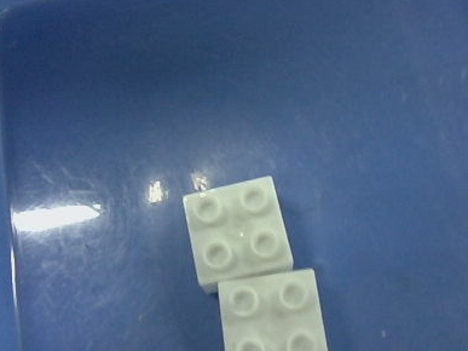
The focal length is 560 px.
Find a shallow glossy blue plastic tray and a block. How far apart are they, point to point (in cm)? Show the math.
Shallow glossy blue plastic tray: at (416, 50), depth ~ 23.4 cm
Block: at (273, 332), depth ~ 17.8 cm
Gap in the image plane ~ 11.8 cm
Depth gap = 23.4 - 17.8 = 5.6 cm
Total distance = sqrt(gap in the image plane**2 + depth gap**2) = sqrt(11.8**2 + 5.6**2) = 13.1 cm
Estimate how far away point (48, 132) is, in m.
0.228
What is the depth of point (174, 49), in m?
0.239
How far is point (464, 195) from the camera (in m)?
0.212
